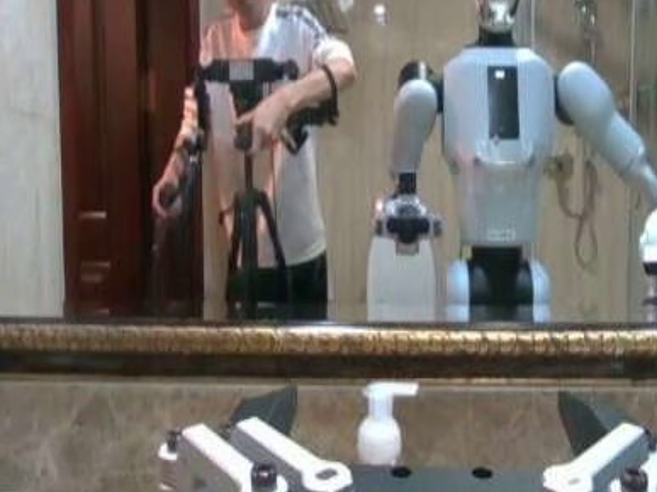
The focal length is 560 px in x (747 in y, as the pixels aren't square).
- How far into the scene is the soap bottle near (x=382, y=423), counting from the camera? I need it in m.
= 0.549
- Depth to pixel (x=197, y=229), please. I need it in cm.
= 207.2
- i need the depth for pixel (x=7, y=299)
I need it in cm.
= 118.4
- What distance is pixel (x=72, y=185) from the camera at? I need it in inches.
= 53.9
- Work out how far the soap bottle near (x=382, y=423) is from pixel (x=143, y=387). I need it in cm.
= 30.3
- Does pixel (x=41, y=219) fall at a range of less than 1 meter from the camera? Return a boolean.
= false
